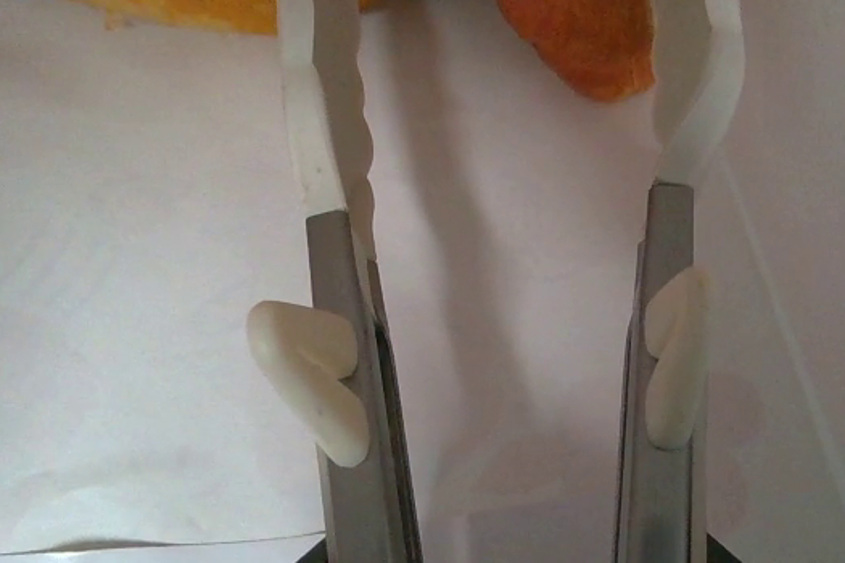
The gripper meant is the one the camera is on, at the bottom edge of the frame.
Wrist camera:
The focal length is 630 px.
Q1. Whether the orange-brown loaf seen at (581, 13) is to the gripper's right. Reply YES or NO.
A1. YES

Q2. how much further does the gripper need to advance to be level with the orange-brown loaf seen at (581, 13)
I need it in cm. No need to be exact.
A2. 13

